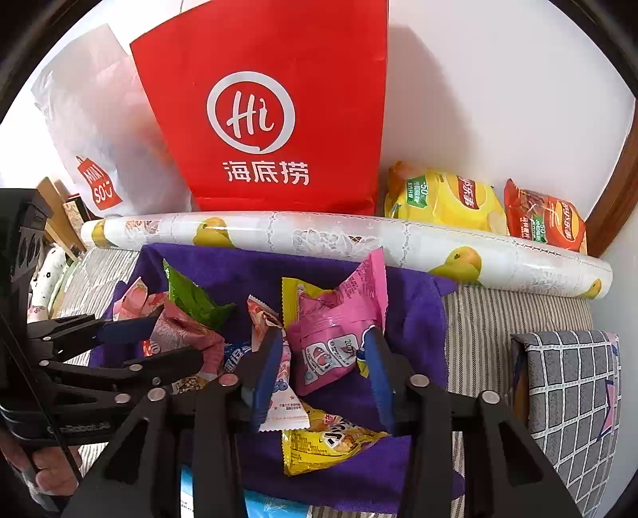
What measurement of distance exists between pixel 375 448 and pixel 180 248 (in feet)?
0.921

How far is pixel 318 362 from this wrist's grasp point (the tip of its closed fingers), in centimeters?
5.2

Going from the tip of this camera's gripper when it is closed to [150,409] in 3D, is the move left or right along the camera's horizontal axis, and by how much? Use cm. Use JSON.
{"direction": "left", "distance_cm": 5.6}

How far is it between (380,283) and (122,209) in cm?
34.4

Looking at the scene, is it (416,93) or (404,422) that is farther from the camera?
(416,93)

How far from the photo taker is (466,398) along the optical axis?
0.068 metres

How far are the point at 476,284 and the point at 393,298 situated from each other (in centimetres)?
9.4

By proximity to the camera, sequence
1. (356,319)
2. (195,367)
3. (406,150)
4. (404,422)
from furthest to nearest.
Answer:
(406,150)
(356,319)
(195,367)
(404,422)

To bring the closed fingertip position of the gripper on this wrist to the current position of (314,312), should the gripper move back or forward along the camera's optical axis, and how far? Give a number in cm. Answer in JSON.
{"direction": "forward", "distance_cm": 4.9}

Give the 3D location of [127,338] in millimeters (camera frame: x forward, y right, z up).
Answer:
(140, -153, -53)

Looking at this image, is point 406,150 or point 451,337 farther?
point 406,150

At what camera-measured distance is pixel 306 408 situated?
0.534ft

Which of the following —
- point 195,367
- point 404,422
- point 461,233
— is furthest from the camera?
point 461,233

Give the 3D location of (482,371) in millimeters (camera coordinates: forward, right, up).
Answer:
(191, 158, -101)

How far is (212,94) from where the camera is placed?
15.3 centimetres

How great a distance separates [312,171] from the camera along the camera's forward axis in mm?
216

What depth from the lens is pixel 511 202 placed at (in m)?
0.266

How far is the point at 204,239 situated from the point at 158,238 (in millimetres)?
76

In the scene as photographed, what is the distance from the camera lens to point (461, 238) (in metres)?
0.200

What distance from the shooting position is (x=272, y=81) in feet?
0.468

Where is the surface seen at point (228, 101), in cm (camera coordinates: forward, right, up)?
(15.9, -8.1, 14.2)

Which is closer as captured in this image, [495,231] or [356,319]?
[356,319]

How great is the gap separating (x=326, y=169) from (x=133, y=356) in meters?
0.288

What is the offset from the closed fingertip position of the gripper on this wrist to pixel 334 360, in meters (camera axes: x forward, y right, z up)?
(0.040, 0.007, -0.029)

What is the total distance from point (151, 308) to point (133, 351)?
2.66 inches

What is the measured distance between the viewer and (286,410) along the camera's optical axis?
0.426ft

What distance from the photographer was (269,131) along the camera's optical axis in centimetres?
18.4
